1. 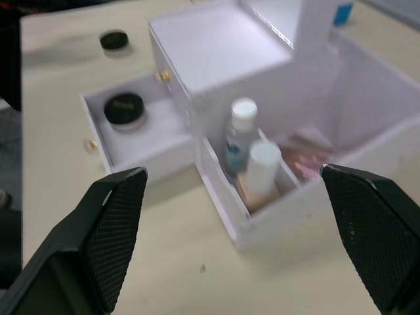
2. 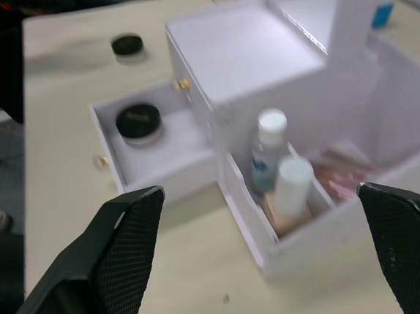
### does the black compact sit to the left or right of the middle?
left

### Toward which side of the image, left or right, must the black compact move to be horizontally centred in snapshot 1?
right

